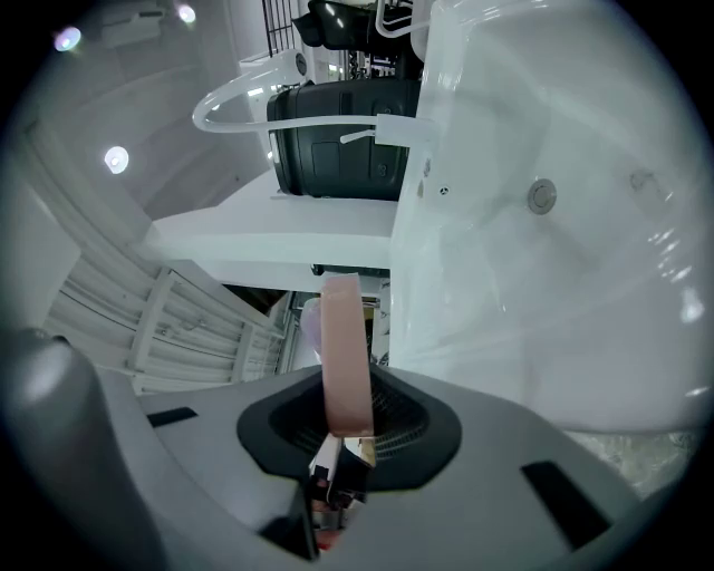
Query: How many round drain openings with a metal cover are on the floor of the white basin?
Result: One
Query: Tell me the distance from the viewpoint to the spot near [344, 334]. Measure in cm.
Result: 9
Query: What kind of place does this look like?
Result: An indoor room with a white sink or tub
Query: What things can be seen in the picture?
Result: A glossy white basin, a white curved faucet, a dark grey or black container, a pale pink block-like object by the gripper, white slatted panels and ceiling lights.
